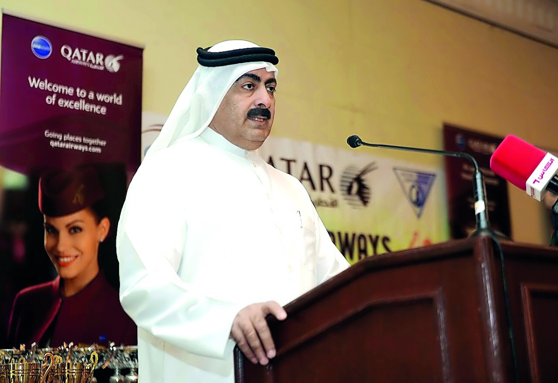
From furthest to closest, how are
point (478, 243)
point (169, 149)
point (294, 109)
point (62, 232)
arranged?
point (294, 109), point (62, 232), point (169, 149), point (478, 243)

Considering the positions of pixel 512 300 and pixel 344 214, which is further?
pixel 344 214

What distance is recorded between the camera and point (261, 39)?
4.41 meters

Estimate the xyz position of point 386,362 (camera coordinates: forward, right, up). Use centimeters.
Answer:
(134, 20, -32)

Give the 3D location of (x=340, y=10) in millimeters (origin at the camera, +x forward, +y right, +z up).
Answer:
(4875, 420, 1242)

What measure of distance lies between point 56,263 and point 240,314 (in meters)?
1.91

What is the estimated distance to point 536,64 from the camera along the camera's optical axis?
6.17 meters

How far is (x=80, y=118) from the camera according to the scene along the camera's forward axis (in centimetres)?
344

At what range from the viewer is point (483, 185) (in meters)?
1.52

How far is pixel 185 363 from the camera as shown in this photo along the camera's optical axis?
2.00 metres

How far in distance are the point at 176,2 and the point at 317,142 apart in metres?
1.23

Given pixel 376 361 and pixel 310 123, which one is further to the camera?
pixel 310 123

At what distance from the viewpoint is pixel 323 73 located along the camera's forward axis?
4.68 metres

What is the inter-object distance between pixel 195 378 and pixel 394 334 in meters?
0.83

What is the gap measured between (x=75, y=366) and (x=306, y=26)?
2840 millimetres

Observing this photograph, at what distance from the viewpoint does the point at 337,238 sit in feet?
14.6

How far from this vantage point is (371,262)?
137cm

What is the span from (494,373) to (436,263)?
0.22 m

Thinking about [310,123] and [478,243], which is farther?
[310,123]

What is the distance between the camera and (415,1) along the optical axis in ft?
17.7

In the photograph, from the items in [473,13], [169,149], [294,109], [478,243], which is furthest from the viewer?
[473,13]

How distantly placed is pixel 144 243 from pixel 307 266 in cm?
59

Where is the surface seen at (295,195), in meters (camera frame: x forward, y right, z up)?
(2.51, 0.06, -0.01)
